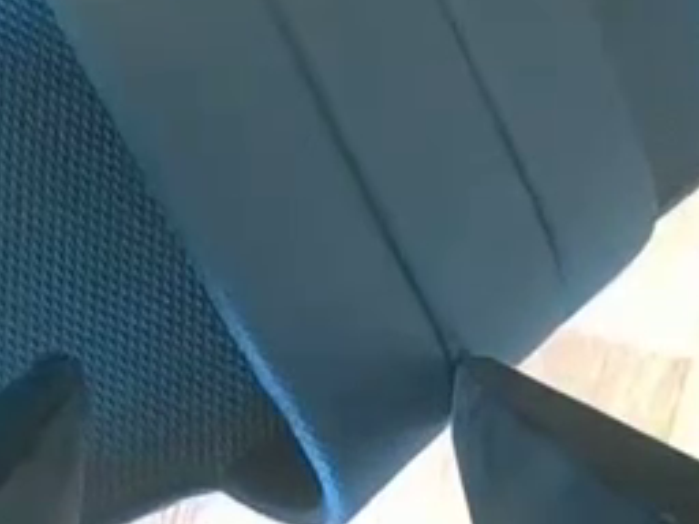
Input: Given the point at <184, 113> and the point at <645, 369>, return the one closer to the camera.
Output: point at <184, 113>
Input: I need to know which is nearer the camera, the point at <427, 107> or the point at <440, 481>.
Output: point at <427, 107>
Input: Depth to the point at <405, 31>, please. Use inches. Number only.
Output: 4.6
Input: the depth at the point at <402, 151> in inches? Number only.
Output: 4.6
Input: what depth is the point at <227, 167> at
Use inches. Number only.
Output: 4.1
